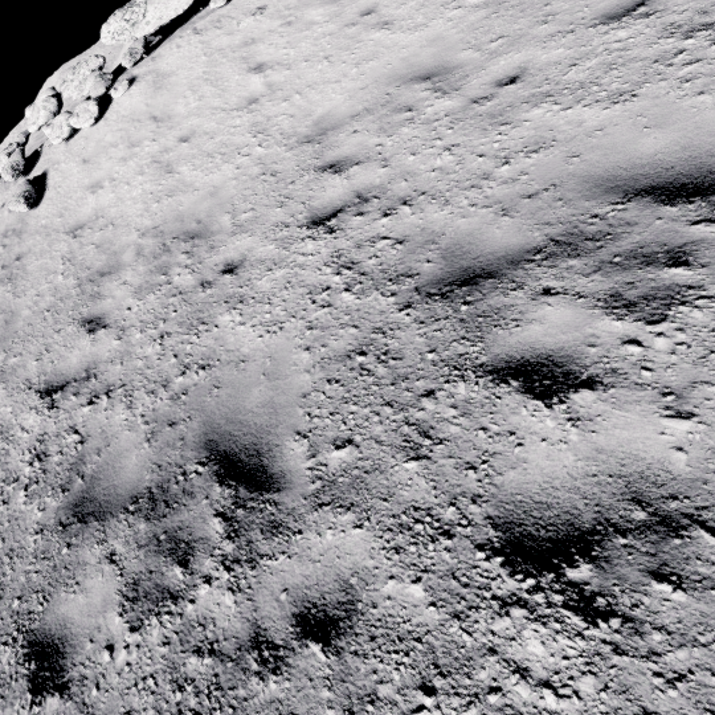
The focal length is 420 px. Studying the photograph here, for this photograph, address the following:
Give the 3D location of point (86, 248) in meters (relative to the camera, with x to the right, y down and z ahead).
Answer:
(-4.90, -1.98, 7.33)

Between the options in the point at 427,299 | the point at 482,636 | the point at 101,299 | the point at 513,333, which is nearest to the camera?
the point at 482,636

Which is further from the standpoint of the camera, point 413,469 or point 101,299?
point 101,299

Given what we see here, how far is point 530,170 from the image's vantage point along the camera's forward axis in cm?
413

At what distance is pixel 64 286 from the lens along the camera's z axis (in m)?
6.87

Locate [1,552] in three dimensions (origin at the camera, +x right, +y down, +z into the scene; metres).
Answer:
(-3.48, 1.90, 4.11)

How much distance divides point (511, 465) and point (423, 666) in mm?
1156

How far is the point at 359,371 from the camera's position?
360 cm

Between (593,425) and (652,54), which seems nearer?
(593,425)

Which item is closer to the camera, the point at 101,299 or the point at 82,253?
the point at 101,299

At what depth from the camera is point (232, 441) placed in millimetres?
3767

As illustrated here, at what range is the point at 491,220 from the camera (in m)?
3.98

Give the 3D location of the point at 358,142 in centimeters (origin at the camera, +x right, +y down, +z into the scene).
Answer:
(0, -302, 576)

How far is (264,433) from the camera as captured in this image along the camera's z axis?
366cm

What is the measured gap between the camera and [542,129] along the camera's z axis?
435 centimetres

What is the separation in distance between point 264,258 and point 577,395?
383 centimetres

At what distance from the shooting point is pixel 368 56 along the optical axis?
6879 millimetres

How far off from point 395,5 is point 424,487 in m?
8.35

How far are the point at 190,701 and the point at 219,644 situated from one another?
0.31 metres

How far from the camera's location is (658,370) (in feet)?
8.50

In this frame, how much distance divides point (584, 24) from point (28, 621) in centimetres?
828

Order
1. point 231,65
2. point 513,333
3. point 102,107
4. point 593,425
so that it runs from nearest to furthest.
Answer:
point 593,425 → point 513,333 → point 231,65 → point 102,107

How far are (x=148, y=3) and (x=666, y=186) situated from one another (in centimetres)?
1316
